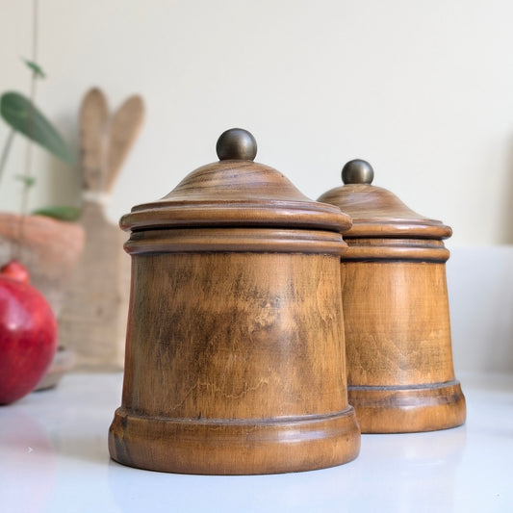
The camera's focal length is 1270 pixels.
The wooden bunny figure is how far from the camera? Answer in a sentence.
Its depth is about 4.5 ft.
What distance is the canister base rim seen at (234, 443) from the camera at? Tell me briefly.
Close to 2.0 ft.
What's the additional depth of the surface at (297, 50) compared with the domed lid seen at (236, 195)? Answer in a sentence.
It's 2.1 ft deeper.
